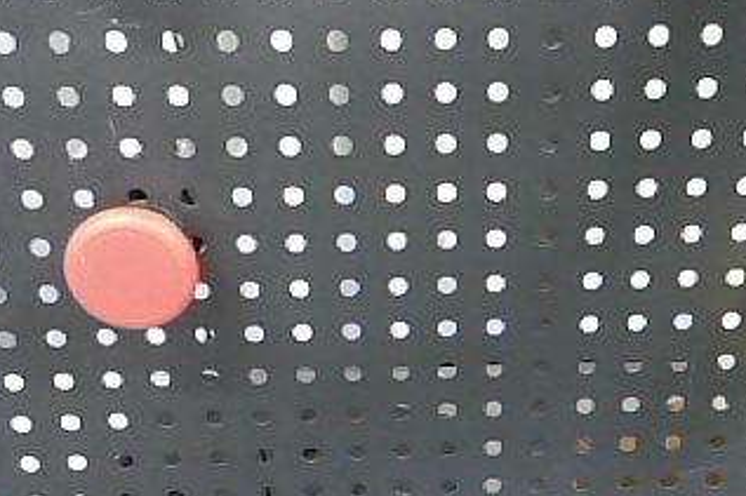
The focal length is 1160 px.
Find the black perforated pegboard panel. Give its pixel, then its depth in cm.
(264, 351), 38.2 cm
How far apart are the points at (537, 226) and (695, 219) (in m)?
0.050
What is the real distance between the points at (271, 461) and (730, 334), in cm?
16.2
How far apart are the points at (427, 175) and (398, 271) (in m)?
0.033
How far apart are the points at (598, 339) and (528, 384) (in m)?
0.028
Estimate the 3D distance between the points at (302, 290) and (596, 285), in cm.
9.6
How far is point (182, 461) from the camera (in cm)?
39.9
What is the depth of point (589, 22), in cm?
34.0
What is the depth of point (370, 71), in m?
0.344
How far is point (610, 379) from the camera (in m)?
0.394
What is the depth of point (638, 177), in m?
0.361
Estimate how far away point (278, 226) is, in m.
0.362
